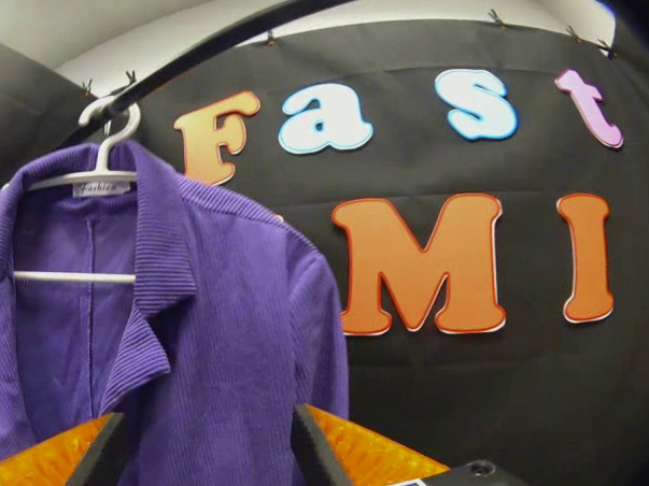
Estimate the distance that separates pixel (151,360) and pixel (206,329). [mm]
50 mm

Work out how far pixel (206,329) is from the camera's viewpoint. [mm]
224 mm

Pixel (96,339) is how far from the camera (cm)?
22.9 cm

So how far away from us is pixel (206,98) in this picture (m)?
0.953 m

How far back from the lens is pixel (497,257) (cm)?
67.8 cm

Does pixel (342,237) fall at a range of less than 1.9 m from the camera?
Yes

